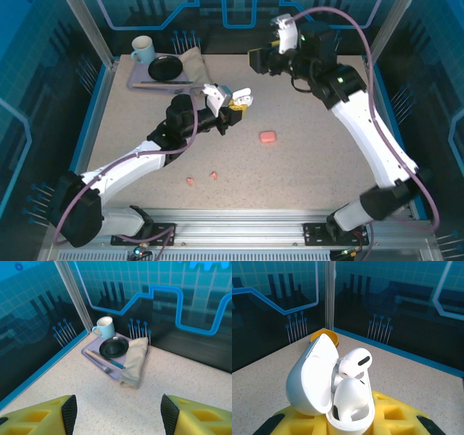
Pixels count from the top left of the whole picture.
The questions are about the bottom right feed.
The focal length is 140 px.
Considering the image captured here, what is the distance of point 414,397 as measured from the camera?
454mm

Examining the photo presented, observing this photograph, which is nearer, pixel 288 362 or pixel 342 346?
pixel 288 362

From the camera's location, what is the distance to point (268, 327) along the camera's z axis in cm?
55.1

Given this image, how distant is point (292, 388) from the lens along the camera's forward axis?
5.0 centimetres

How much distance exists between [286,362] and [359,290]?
0.47 m

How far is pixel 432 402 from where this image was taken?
1.439ft

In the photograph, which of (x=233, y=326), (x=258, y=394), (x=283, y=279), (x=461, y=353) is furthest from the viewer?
(x=461, y=353)

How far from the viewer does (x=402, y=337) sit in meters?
0.68

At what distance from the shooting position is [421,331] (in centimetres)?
62.3

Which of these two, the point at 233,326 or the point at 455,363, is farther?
the point at 455,363

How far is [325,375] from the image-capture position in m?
0.07

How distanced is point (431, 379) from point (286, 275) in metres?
0.69

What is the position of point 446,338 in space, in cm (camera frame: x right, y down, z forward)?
(41.0, -3.9, 58.2)

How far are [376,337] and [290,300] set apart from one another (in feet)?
1.48

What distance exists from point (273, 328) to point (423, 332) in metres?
0.64

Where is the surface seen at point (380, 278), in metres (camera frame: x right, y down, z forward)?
(0.143, -0.305, 0.618)

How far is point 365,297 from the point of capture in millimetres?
691
